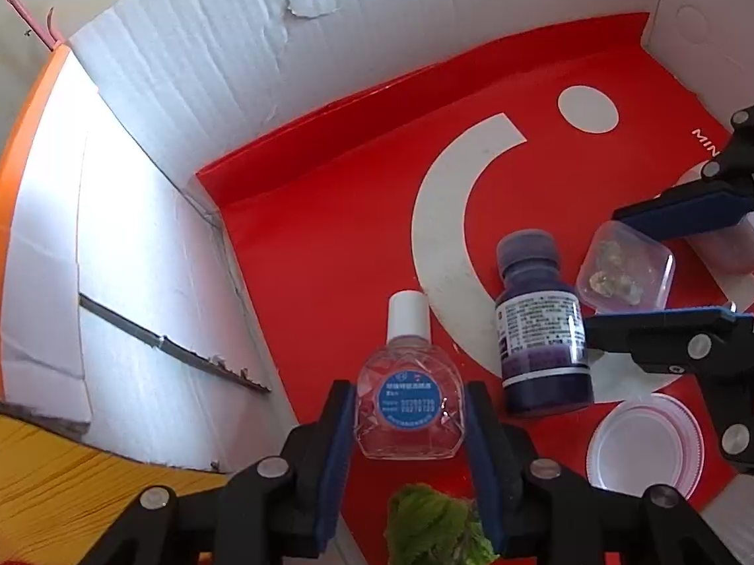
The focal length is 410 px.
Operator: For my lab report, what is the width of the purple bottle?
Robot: 1.2 inches.
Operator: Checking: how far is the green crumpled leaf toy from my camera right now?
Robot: 3.9 inches.
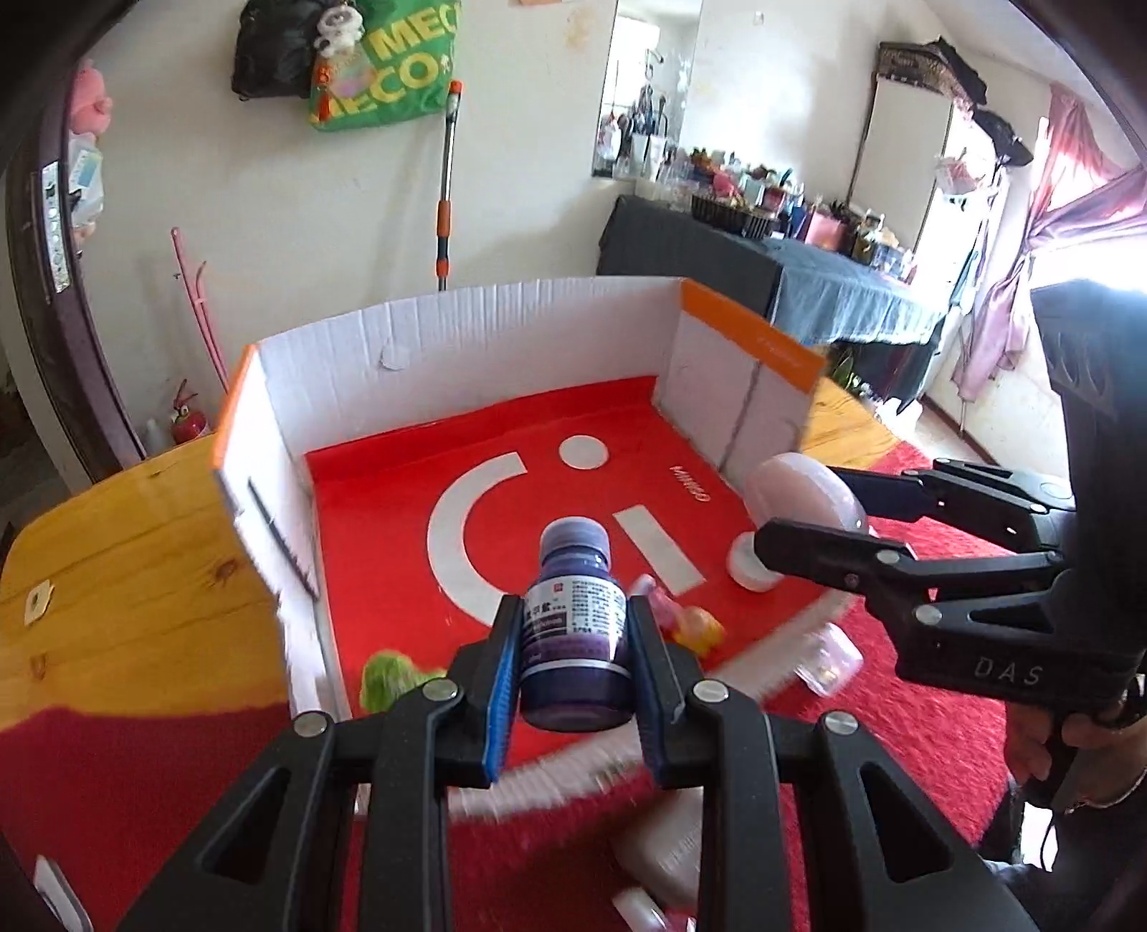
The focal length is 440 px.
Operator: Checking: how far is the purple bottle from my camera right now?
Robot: 4.1 inches.
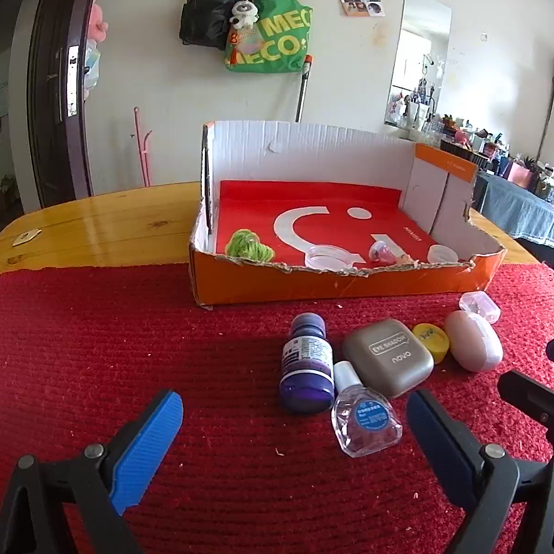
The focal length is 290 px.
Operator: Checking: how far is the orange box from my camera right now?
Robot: 8.2 inches.
